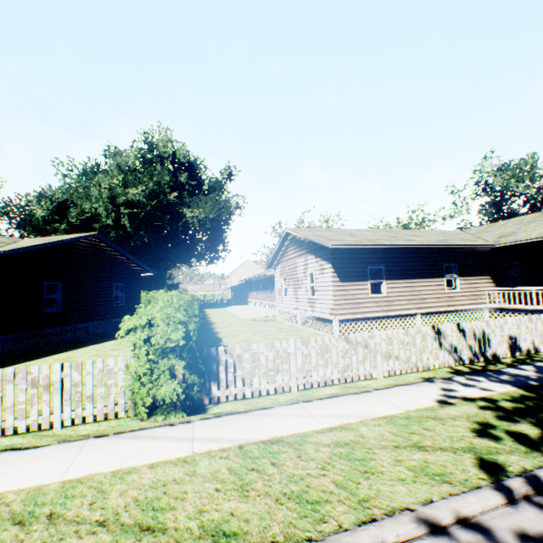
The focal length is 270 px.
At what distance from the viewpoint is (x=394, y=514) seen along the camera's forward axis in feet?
9.55

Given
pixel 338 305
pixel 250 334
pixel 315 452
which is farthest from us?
pixel 250 334

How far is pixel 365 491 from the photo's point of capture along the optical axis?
326cm

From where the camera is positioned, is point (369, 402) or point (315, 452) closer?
point (315, 452)

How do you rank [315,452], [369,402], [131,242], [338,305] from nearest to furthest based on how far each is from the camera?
[315,452], [369,402], [338,305], [131,242]

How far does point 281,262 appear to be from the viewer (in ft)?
70.7

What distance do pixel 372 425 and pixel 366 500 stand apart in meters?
1.79

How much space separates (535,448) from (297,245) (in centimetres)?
1492

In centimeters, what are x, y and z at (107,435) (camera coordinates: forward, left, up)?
(489, 295, -295)

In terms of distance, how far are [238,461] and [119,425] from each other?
9.91ft

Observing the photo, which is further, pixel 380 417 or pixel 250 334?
pixel 250 334

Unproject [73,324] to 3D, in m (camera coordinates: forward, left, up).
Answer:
(15.87, 11.58, -3.10)

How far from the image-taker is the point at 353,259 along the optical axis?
1405 cm

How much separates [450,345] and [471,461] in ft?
17.0

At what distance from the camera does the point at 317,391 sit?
6.75 metres

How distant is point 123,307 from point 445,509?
2135 cm

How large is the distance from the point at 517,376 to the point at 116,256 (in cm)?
2191

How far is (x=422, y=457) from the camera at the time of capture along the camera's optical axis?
384 cm

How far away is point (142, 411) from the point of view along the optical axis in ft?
17.2

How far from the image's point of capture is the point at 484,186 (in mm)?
78875

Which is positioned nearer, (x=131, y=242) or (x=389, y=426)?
(x=389, y=426)

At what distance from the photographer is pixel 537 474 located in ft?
11.1

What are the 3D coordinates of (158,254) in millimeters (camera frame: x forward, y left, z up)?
(43250, 18043, 2771)
